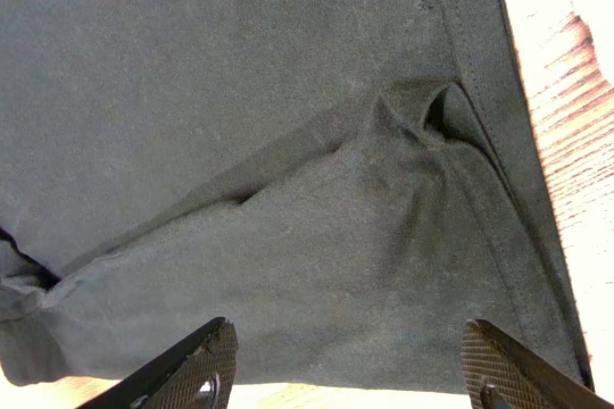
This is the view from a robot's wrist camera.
To get my fingers lined up with the cloth at (271, 170), which way and how far do I move sideways? Answer: Left: 3.9 centimeters.
How far in the gripper's pointing direction does the cloth at (271, 170) lie beyond the fingertips? Answer: 10.3 centimeters.
